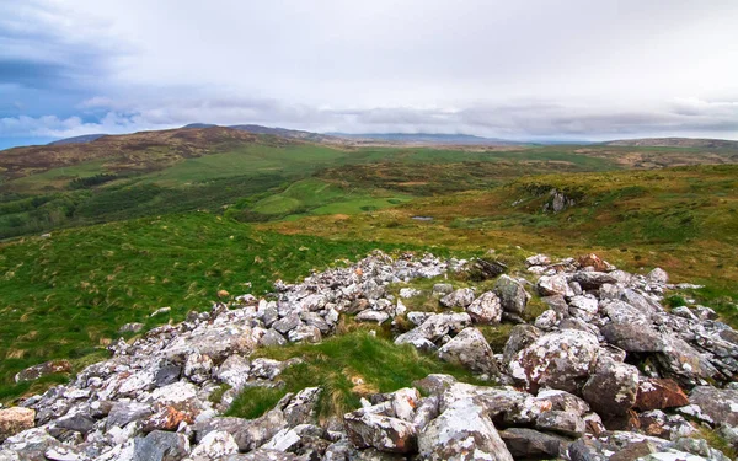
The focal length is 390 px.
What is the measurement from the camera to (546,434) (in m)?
6.56

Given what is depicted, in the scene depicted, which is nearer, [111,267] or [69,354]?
[69,354]

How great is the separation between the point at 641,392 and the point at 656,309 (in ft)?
29.2

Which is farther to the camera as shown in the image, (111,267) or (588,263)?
(111,267)

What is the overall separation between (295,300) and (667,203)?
53854mm

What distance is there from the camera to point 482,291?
1534 cm

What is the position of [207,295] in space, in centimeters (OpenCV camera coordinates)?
(-900, 363, 2145)

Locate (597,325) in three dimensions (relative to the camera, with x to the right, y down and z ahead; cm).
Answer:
(755, 313, 1276)

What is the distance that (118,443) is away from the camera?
823cm

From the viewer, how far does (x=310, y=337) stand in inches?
506

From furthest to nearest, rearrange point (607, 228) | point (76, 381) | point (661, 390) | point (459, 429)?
point (607, 228)
point (76, 381)
point (661, 390)
point (459, 429)

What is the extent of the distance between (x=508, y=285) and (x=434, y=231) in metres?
45.1

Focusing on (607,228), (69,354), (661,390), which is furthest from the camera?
(607,228)

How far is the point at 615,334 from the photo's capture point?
11.3 meters

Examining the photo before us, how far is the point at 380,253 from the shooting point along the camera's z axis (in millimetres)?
33125

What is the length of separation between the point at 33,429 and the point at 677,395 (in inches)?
571

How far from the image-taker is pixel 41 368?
14281 mm

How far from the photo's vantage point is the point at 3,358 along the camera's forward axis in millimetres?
15195

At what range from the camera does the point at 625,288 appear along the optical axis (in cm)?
1662

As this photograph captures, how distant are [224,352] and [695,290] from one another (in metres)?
22.3

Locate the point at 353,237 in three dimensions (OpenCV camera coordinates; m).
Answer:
(-2.03, 0.97, 50.84)

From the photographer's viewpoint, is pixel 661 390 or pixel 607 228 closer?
pixel 661 390

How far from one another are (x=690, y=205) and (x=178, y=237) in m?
57.5
